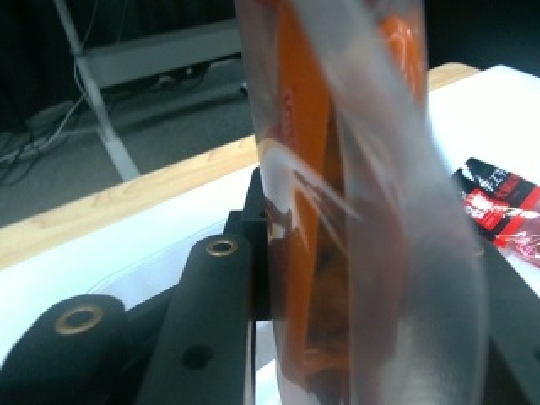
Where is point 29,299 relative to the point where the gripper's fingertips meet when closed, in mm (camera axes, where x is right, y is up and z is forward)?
(-181, -72, 162)

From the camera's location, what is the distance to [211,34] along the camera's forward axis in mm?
1668

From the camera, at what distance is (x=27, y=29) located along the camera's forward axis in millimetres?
1607

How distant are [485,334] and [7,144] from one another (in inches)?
79.83

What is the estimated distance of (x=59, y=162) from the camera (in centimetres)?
159.8

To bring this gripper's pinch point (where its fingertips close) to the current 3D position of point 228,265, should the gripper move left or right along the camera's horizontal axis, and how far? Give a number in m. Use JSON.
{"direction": "left", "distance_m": 0.022}

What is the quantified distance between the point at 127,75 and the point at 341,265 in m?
1.68

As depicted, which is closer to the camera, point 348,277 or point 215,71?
point 348,277

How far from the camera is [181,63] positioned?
1.66 m

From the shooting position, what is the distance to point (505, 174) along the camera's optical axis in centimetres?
31.4

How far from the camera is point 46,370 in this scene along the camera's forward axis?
54mm

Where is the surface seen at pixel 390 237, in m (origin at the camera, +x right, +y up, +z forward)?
(0.024, -0.007, 0.070)

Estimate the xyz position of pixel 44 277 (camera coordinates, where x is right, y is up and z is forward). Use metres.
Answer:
(-0.164, -0.055, 0.283)

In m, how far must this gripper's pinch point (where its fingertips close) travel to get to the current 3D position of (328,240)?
0.04

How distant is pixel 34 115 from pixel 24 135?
0.13 m

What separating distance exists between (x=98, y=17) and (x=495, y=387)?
177.5cm

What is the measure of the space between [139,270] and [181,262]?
0.099ft

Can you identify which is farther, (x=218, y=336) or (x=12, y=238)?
(x=12, y=238)

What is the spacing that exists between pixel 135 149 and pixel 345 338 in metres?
1.68

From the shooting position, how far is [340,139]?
0.07m

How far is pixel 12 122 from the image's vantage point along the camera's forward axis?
5.787ft

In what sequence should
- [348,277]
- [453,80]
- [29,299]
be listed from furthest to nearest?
[453,80] → [29,299] → [348,277]

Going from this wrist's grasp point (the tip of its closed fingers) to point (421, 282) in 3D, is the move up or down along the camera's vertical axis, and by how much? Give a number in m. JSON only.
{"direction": "down", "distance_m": 0.020}

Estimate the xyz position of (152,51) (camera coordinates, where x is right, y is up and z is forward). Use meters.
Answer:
(-0.481, 0.625, 1.558)

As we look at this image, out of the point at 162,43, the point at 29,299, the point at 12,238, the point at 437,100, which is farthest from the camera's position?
the point at 162,43

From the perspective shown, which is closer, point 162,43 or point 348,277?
point 348,277

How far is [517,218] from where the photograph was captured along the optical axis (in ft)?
0.91
